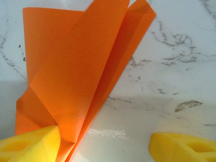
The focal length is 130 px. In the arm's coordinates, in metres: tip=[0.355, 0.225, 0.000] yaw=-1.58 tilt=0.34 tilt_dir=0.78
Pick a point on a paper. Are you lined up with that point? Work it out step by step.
Paper: at (77, 74)
Going straight down, the gripper lands at: (109, 132)
Gap right in the image ≈ -0.019 m
Gap up in the image ≈ 0.042 m
Image right, in the arm's axes = (cos(yaw), sin(yaw)) = (cos(-1.58), sin(-1.58)) = (-0.009, -1.000)
Image up, in the arm's axes = (-sin(yaw), cos(yaw)) = (1.000, -0.009)
Move = gap right × image right + gap up × image up = -0.019 × (-0.009, -1.000) + 0.042 × (1.000, -0.009) = (0.042, 0.019) m
Goal = tip + move = (0.355, 0.225) + (0.042, 0.019) = (0.397, 0.244) m
Length of the move = √(0.042² + 0.019²) = 0.046 m
Lined up (within 0.02 m)? 0.046 ≥ 0.02, so no
